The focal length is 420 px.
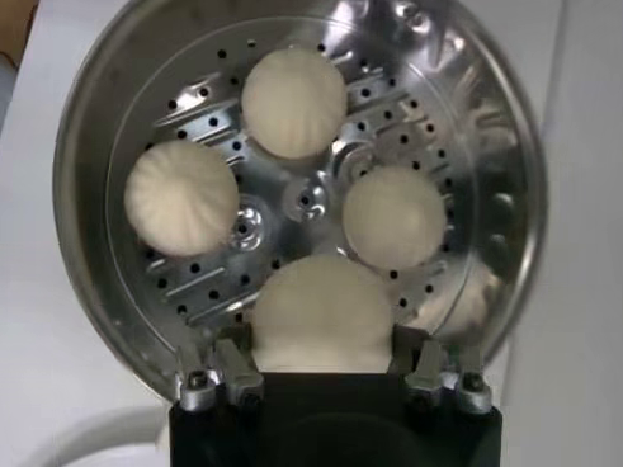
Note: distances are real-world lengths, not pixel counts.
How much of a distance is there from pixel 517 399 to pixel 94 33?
62.6cm

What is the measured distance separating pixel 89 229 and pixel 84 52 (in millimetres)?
287

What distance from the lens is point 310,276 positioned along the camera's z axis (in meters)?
0.226

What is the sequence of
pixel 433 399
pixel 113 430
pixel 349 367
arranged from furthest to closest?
pixel 113 430 → pixel 349 367 → pixel 433 399

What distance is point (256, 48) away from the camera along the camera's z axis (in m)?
0.313

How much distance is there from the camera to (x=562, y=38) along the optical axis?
1.760ft

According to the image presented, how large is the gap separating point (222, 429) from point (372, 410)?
0.167ft

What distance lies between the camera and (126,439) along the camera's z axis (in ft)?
1.348

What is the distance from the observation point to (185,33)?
28.8 cm

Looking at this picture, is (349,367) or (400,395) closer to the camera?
(400,395)

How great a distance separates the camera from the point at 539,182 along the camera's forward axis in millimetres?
262

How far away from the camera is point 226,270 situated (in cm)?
29.9

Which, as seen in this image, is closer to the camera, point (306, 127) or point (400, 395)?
point (400, 395)

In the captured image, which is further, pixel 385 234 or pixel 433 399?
pixel 385 234

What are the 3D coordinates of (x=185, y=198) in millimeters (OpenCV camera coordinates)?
(-78, -22, 255)

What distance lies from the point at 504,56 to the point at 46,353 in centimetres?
47.3

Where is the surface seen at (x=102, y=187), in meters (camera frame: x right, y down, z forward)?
(-0.140, -0.031, 0.274)

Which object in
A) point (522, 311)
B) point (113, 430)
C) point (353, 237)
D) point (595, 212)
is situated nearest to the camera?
point (522, 311)

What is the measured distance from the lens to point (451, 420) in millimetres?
141

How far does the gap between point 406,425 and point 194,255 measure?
0.185 meters

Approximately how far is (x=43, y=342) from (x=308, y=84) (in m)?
0.362

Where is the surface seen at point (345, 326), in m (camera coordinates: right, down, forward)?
(0.017, 0.047, 0.210)

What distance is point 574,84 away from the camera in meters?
0.529
